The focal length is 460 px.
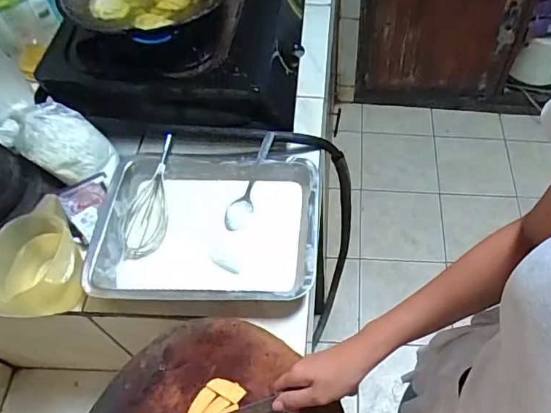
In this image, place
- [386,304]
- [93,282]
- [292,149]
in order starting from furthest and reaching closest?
[386,304], [292,149], [93,282]

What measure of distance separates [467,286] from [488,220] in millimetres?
1265

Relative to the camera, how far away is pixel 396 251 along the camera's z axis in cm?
152.2

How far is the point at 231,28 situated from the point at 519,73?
1467mm

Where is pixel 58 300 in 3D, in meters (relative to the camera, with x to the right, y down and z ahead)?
(-0.260, 0.119, 0.612)

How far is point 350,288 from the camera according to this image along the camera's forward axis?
1.461 m

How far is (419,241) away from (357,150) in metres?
0.468

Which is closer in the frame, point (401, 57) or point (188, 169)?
point (188, 169)

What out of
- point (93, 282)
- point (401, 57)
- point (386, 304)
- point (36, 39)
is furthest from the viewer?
point (401, 57)

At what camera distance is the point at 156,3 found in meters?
0.780

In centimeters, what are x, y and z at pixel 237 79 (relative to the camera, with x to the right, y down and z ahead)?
(-4.9, -18.4, 71.3)

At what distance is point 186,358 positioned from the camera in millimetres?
573

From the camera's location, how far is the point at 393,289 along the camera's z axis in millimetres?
1437

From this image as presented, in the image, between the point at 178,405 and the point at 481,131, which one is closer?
the point at 178,405

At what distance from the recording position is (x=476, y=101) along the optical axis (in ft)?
6.041

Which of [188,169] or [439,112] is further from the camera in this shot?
[439,112]

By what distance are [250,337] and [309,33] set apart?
76.2cm

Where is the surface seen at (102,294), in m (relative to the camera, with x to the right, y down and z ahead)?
(-0.211, 0.113, 0.615)

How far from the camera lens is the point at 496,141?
1.755 m

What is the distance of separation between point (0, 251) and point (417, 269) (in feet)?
3.865

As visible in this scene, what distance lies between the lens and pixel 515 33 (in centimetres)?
161.8

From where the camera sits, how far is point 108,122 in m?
0.753

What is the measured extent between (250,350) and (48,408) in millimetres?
486
